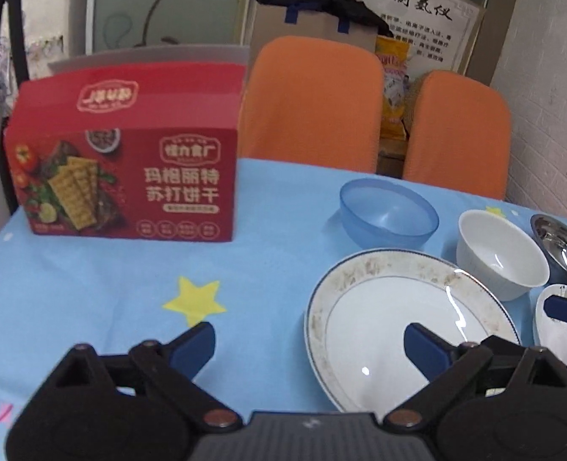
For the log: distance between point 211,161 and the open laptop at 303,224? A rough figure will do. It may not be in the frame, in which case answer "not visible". not visible
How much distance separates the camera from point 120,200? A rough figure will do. 25 cm
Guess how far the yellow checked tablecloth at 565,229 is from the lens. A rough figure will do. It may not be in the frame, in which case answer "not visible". not visible
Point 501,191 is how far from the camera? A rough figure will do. 84 cm
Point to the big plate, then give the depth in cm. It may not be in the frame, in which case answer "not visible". 389,307, 24 cm
